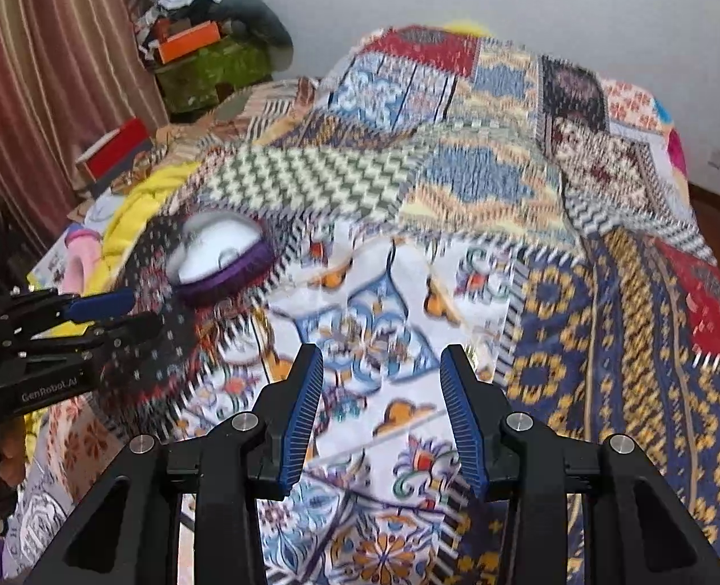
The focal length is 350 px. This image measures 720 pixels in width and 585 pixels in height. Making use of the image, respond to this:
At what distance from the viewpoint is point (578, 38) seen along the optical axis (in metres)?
0.898

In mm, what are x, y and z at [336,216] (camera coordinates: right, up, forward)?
(-21, 67, 308)

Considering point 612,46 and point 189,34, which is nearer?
point 612,46

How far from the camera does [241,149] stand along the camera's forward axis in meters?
0.428

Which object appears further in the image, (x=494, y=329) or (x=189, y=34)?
(x=189, y=34)

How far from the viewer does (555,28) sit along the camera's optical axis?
0.914 m

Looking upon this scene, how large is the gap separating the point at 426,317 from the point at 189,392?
18.6cm

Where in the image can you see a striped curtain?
[29,34]

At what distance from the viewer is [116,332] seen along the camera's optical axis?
0.169 meters

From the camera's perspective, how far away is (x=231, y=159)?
0.411m

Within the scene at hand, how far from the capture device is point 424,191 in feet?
1.065

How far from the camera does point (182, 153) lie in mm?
796

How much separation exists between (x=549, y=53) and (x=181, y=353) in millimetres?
1537

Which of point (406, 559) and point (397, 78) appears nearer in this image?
point (406, 559)

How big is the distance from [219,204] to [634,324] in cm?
40.7

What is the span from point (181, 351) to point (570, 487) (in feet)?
0.899

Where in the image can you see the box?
(220,257)

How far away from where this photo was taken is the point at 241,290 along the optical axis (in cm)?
30.1

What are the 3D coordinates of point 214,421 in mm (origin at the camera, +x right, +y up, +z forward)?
(-101, -91, 220)
